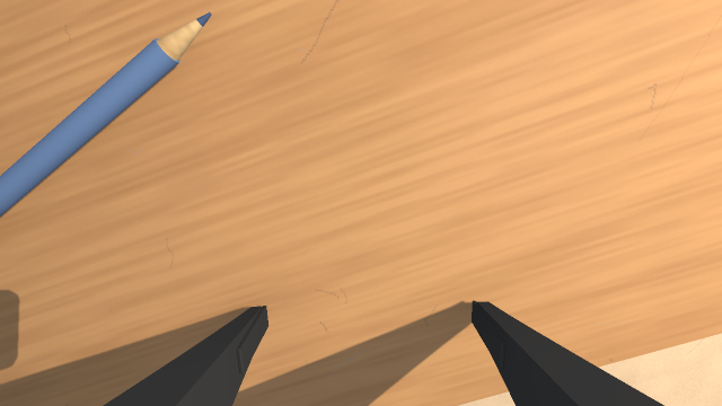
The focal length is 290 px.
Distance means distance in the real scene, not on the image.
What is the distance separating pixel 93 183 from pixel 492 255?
0.518 feet

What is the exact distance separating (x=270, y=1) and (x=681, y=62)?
0.143 m

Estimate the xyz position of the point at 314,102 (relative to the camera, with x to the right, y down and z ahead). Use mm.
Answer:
(-17, -36, 103)

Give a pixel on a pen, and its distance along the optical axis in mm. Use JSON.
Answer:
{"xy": [96, 112], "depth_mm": 97}

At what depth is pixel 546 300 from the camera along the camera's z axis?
11.8cm

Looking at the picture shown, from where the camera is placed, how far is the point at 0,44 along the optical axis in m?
0.100

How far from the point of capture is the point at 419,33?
0.323 ft

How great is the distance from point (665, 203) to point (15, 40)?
0.799 feet

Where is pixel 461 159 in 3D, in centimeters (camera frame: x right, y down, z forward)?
(3.8, -1.6, 10.7)

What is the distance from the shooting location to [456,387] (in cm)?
12.7

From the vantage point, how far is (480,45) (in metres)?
0.099

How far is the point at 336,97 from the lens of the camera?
0.103 meters

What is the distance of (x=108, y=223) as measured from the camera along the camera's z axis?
0.372 feet

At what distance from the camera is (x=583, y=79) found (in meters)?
0.101
